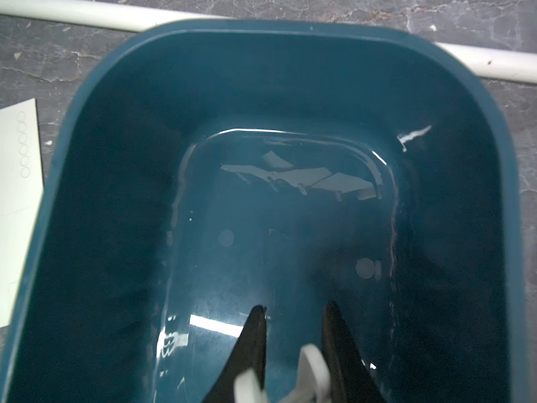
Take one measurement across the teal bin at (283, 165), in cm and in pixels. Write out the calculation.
Real size ≈ 16.6 cm
Edge pixels: (40, 211), (518, 211)
Apparent size = 518 - 40 = 478 px
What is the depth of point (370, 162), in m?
0.14
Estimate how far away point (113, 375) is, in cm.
11.3
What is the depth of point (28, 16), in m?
0.18
